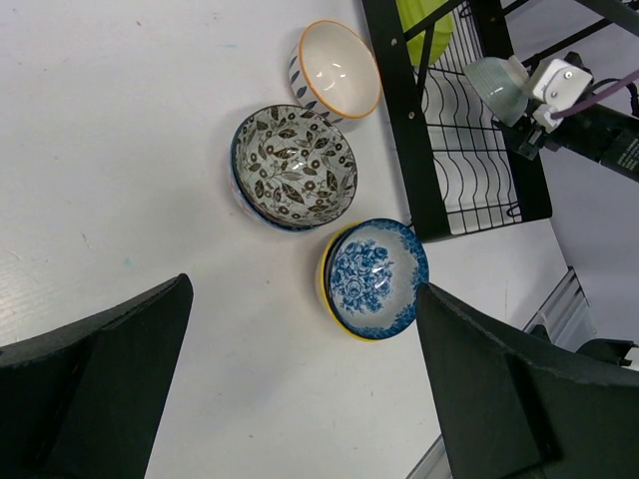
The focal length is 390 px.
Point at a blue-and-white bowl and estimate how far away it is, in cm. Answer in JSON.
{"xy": [375, 271], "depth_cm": 43.4}
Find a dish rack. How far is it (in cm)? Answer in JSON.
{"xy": [466, 185], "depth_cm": 57.4}
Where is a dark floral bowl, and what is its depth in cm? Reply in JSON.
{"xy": [294, 167], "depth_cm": 39.6}
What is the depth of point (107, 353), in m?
0.091
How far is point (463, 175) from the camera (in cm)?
57.5
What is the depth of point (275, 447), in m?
0.367
